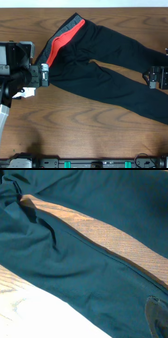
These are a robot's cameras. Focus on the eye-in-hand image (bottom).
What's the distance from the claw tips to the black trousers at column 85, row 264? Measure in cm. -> 22.4 cm
